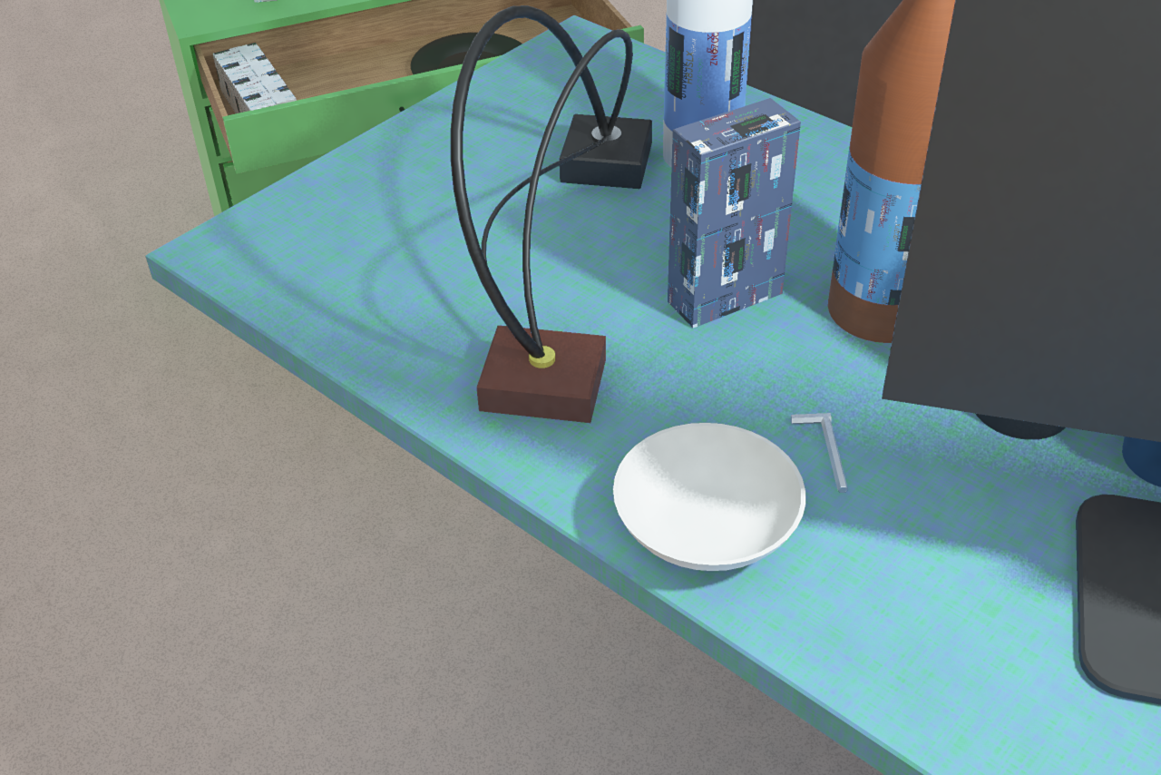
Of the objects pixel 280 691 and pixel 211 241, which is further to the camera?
pixel 280 691

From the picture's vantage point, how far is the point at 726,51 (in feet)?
3.854

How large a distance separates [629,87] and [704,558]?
2.089 ft

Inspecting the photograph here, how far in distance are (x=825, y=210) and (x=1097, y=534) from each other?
42.2 cm

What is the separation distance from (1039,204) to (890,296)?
1.137ft

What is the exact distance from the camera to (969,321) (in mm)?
766

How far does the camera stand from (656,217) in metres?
1.215

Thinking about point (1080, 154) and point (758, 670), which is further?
point (758, 670)

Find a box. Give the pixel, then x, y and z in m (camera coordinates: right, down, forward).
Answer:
[730, 210], at (0.117, -0.138, 1.035)

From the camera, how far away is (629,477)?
37.12 inches

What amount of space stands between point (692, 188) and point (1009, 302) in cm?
32.4

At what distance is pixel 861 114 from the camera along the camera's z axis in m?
0.972

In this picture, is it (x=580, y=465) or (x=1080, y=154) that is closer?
(x=1080, y=154)

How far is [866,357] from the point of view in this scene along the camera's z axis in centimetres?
107.0

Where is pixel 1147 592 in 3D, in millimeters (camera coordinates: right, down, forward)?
(377, 136, 880)

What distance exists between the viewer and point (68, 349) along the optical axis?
7.709 ft

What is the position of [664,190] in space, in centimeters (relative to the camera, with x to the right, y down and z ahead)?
(7.9, -18.6, 124.7)

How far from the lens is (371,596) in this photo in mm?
1934
